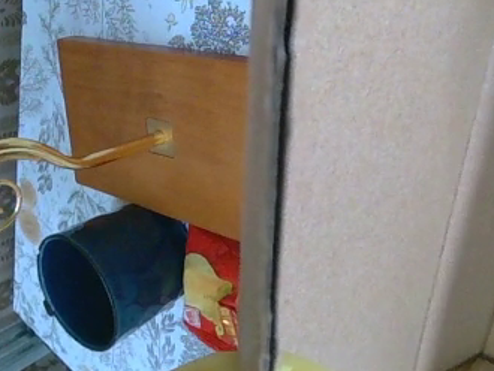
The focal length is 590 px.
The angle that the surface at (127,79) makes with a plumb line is 89°.
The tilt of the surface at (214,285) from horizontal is 8°.
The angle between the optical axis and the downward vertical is 44°.
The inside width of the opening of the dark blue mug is 83 millimetres.
